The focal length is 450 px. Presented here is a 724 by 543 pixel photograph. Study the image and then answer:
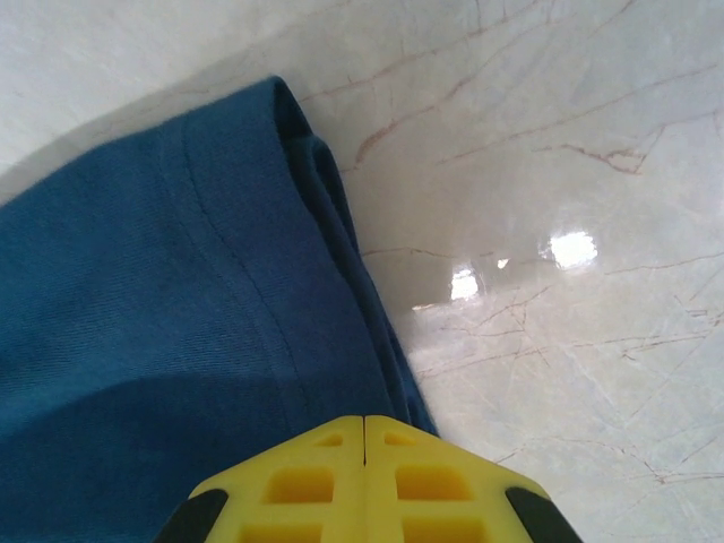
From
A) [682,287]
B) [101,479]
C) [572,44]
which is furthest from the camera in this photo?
[101,479]

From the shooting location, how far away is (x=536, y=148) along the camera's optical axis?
91 millimetres

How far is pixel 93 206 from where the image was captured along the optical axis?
92mm

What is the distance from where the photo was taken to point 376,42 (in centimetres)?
8.5

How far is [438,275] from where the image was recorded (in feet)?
0.350

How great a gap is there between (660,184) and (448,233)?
0.146ft

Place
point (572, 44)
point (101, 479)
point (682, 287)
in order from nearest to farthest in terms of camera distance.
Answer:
point (572, 44), point (682, 287), point (101, 479)

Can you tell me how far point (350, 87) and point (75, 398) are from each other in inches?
4.14

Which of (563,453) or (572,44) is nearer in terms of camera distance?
(572,44)

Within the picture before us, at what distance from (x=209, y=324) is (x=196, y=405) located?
2.6 centimetres

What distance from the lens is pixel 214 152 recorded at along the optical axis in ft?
0.269

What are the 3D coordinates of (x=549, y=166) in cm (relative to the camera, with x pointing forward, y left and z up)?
(9.2, -4.0, 2.2)

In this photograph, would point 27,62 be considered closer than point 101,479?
Yes

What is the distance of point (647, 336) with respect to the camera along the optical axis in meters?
0.109

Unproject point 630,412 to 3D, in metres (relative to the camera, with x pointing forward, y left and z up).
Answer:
(0.121, -0.075, -0.038)

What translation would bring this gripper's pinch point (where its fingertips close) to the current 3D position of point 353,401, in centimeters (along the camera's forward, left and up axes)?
(1.2, 0.2, 0.5)

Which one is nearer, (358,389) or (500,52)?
(500,52)

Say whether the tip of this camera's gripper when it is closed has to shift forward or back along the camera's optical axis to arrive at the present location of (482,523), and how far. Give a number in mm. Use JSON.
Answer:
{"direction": "back", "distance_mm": 36}

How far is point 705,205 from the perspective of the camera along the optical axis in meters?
0.093

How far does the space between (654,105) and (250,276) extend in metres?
0.088

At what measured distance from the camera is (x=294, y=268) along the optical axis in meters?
0.093

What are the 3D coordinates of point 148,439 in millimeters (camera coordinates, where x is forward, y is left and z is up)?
(120, 57, -45)

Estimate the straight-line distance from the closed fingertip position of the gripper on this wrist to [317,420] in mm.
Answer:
19

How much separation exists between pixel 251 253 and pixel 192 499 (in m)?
0.047

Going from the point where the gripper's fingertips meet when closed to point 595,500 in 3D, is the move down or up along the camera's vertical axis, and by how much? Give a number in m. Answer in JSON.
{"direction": "down", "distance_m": 0.037}

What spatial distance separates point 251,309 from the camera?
99 mm

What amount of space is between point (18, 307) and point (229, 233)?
0.059 metres
